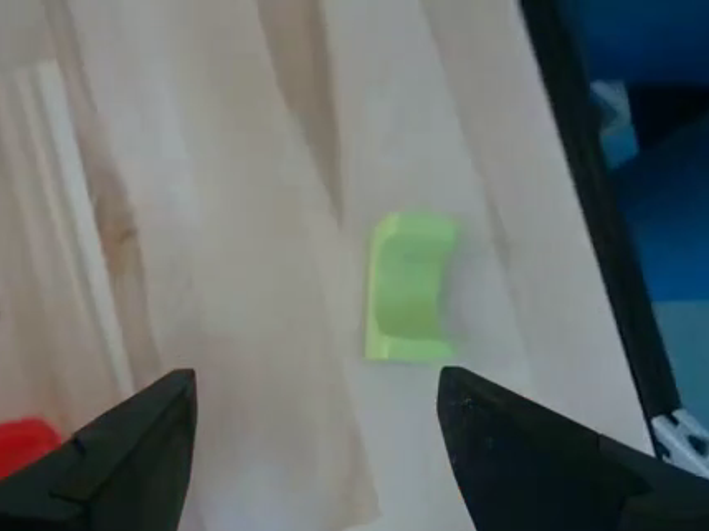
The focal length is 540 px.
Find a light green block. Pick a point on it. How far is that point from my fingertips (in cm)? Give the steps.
Where the fingertips would meet: pixel (326, 396), depth ≈ 11.0 cm
Light green block: pixel (409, 290), depth ≈ 24.3 cm
Ahead = object depth - fingertip depth = 24.3 - 11.0 = 13.3 cm
Right of the fingertips ≈ 5.0 cm
Down from the fingertips ≈ -2.5 cm
Total distance = sqrt(ahead^2 + right^2 + down^2) = sqrt(13.3^2 + 5.0^2 + (-2.5)^2) = 14.4 cm
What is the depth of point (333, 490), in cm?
23.6
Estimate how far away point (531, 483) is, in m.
0.07
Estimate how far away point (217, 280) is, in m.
0.23
